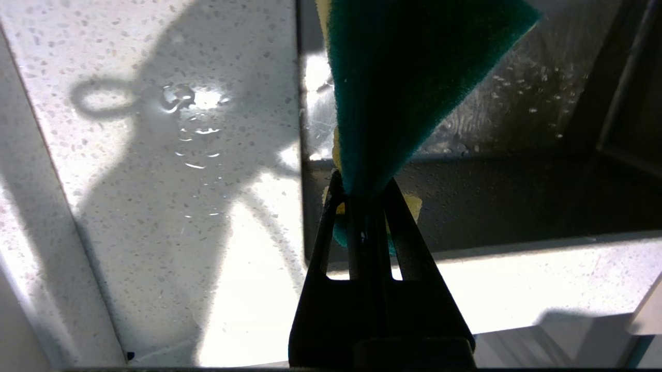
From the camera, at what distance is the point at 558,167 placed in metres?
0.483

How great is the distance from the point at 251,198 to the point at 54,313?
141 mm

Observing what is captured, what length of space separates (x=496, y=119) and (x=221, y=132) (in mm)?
419

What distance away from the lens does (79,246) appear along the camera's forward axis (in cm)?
23.2

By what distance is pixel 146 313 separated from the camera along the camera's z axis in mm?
271

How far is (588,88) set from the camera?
1.614ft

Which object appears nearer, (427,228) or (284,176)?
(284,176)

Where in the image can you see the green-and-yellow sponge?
(408, 77)

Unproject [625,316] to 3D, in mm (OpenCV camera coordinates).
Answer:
(346, 150, 396)

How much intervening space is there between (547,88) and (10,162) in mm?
589

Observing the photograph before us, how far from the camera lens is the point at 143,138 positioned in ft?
0.703

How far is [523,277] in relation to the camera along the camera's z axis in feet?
1.064

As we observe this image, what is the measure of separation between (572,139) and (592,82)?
0.085 meters

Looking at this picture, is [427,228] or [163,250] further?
[427,228]

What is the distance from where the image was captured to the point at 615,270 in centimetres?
34.6

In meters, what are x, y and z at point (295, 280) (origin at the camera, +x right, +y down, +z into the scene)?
(-0.031, 0.075, 0.280)

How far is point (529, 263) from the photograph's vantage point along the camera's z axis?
0.319m
